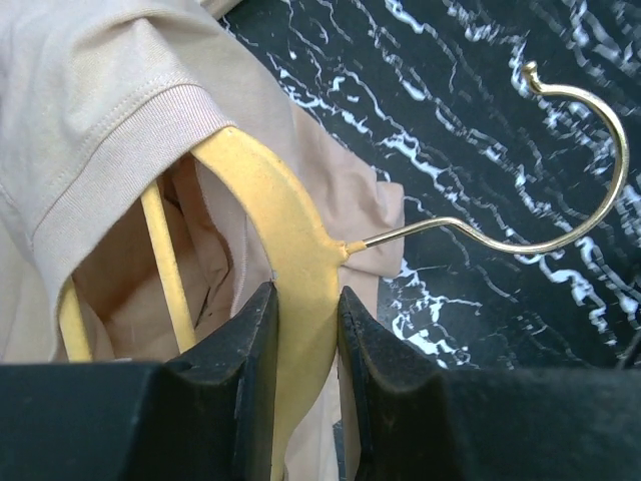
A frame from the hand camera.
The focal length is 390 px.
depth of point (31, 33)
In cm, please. 14.7 cm
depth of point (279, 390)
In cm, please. 14.0 cm
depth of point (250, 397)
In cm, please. 7.8 cm
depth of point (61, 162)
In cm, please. 14.7 cm
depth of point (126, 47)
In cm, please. 14.3 cm
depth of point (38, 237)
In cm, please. 15.4 cm
